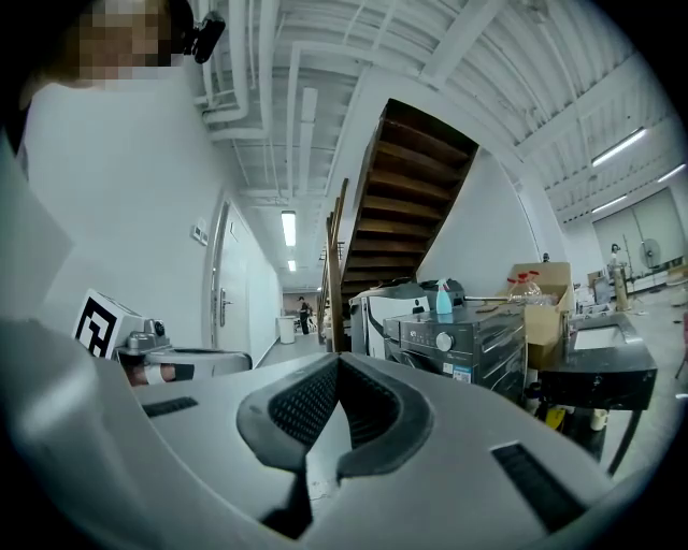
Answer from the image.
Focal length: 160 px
distance from camera to point (433, 167)?
From the viewpoint of this photo, point (433, 167) is 4.6 ft away.
distance from camera to point (374, 308)?
From the viewpoint of this photo, point (374, 308) is 4.3 ft away.
distance from camera to point (295, 241)?
From the viewpoint of this photo, point (295, 241) is 9.9 ft away.
distance from camera to point (291, 287)?
From the viewpoint of this photo, point (291, 287) is 13.9 ft away.
distance from camera to point (478, 258)?
From the viewpoint of this photo, point (478, 258) is 5.0 ft away.
distance from camera to point (367, 158)?
From the viewpoint of this photo, point (367, 158) is 4.4 ft away.
